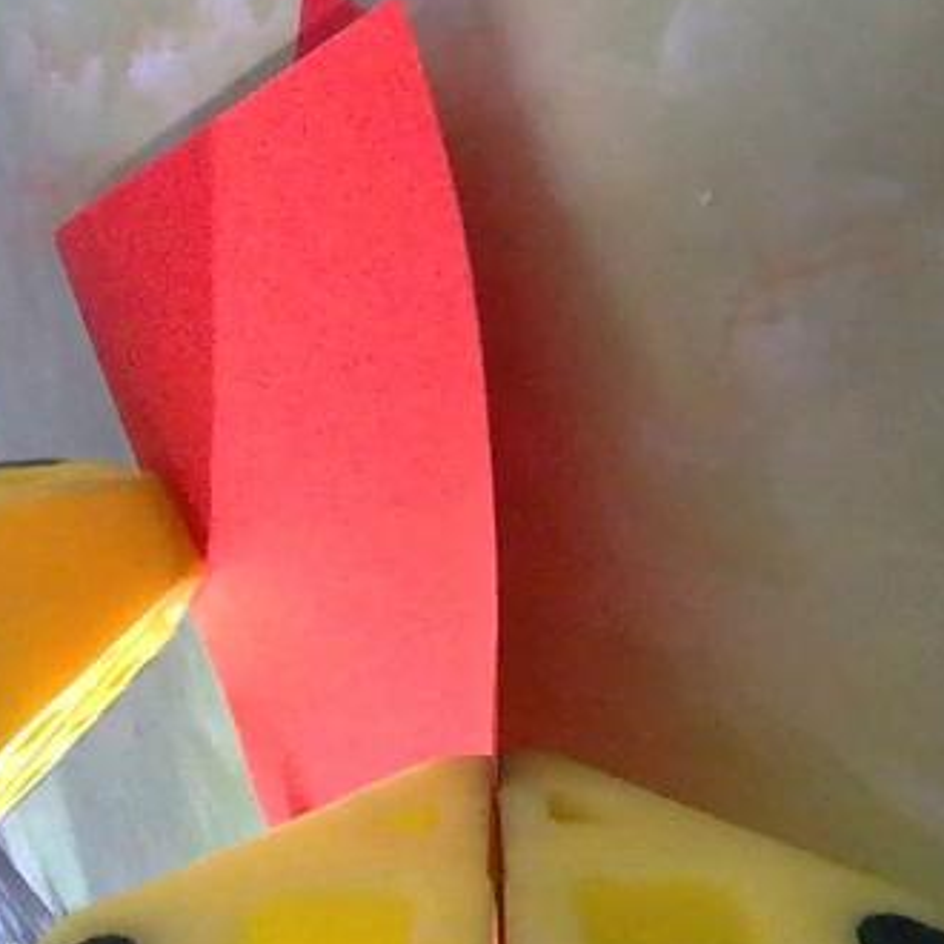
From this vantage point, how far off is the red paper at (276, 296)? Measure in inches. Reply in plain English.
From where the picture was taken, the red paper at (276, 296) is about 4.6 inches away.
Left or right: where is the red paper at (276, 296) relative to the jaws? Reply in plain English.
Relative to the end effector, the red paper at (276, 296) falls on the left.
In the camera's picture, would you move the gripper up or down to point at the red paper at (276, 296)? Reply in plain English.
Going by the hand-eye camera, the hand must shift toward the red paper at (276, 296) up.
